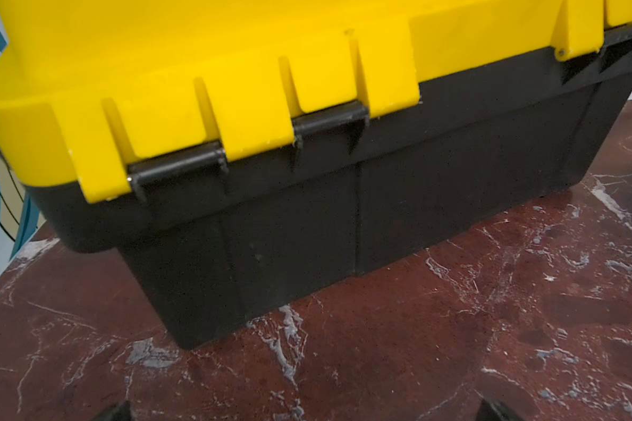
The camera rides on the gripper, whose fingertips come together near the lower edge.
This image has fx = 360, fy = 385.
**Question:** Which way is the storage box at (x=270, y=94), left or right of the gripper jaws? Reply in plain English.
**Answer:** My answer: left.

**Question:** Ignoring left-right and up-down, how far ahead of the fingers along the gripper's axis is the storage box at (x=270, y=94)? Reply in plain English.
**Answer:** Around 5.9 cm forward.

